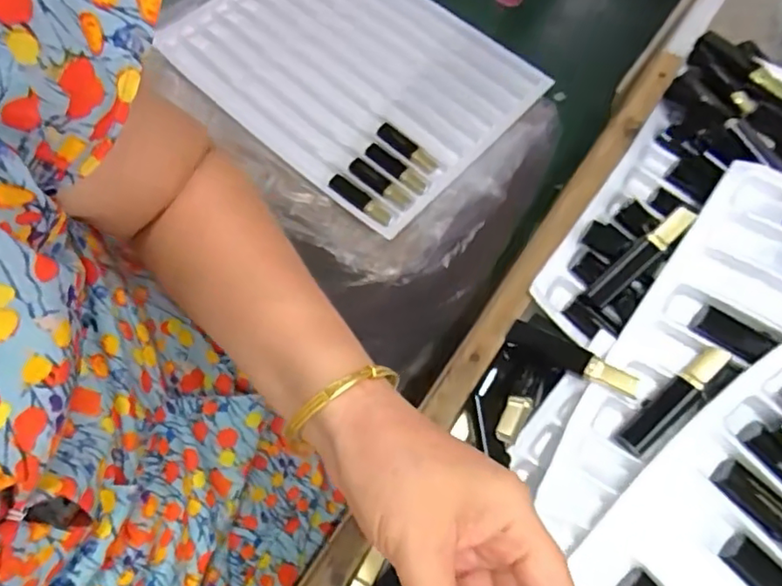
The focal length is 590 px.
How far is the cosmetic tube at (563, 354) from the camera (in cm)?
38.4
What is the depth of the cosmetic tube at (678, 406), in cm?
36.3
